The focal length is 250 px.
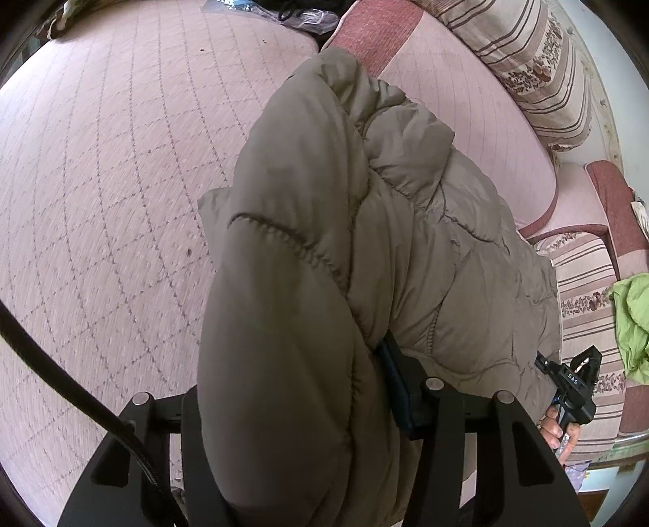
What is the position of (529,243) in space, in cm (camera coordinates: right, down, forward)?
(72.9, -10.2, 66.0)

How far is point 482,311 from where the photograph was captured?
0.141 metres

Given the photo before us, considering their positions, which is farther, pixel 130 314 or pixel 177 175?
pixel 177 175

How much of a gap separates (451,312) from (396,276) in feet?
0.145

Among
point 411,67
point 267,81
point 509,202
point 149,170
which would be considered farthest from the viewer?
point 509,202

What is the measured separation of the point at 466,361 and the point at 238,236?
0.480ft

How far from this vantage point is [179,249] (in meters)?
0.152

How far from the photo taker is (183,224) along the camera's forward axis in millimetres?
157

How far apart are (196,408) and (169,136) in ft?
0.684

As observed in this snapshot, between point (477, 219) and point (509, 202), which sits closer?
point (477, 219)

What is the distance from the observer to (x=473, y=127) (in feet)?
1.237

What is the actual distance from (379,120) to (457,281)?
4.72 inches

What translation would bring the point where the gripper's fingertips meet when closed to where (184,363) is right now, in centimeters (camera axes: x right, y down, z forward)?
(-9.1, 2.5, 0.6)

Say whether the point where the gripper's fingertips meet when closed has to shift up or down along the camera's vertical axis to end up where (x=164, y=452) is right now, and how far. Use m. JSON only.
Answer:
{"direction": "down", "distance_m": 0.025}

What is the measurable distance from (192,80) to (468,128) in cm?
48.4

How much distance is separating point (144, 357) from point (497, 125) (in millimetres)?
649

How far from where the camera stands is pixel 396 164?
0.145 metres

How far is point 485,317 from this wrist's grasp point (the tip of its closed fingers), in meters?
0.111

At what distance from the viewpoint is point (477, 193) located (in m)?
0.170

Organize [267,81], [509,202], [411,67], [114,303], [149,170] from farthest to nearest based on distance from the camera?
[509,202]
[411,67]
[267,81]
[149,170]
[114,303]

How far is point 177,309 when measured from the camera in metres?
0.143

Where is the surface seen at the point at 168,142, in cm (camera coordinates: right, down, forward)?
(-13.1, -10.9, 15.9)

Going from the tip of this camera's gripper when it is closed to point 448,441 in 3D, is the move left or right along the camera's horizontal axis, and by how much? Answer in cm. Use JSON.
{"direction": "right", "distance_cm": 3.4}

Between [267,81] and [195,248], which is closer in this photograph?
[195,248]

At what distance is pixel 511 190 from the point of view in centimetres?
48.6

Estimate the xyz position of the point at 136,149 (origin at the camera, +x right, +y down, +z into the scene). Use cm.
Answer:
(-15.4, -10.1, 14.4)

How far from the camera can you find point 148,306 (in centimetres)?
13.3
